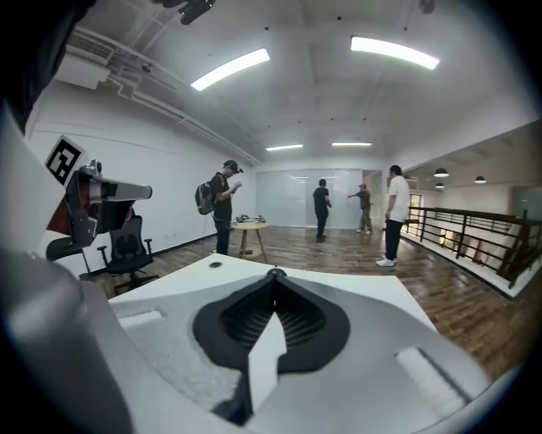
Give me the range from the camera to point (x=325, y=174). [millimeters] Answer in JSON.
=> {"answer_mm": 4100}
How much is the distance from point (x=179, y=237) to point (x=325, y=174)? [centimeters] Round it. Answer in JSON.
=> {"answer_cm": 454}
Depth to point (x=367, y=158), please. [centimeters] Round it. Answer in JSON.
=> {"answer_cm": 361}
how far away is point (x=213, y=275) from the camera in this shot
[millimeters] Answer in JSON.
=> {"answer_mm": 448}
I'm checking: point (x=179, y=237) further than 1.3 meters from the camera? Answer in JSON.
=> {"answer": true}
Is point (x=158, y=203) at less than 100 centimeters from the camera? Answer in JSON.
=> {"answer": false}
